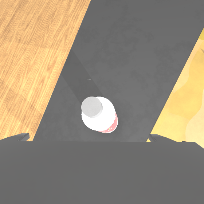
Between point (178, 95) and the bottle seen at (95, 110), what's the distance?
25.2 centimetres.
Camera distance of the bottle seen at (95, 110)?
18.8 centimetres.
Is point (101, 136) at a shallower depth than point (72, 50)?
Yes.
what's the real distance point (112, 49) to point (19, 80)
152.9 centimetres.
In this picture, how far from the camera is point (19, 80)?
155.1 centimetres.
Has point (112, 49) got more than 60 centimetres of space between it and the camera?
No.
